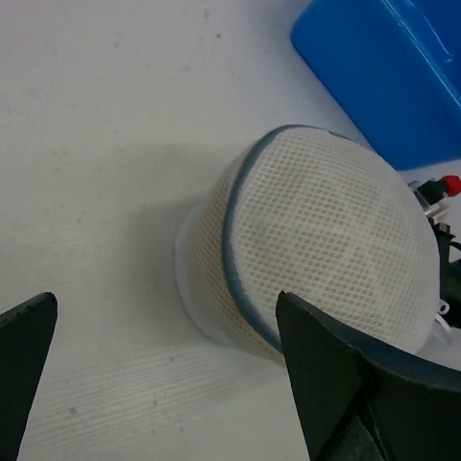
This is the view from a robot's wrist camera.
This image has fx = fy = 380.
Prompt: Straight-line distance, gripper fingertips to the blue tub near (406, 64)?
(a) 39.8 centimeters
(b) 58.6 centimeters
Response: a

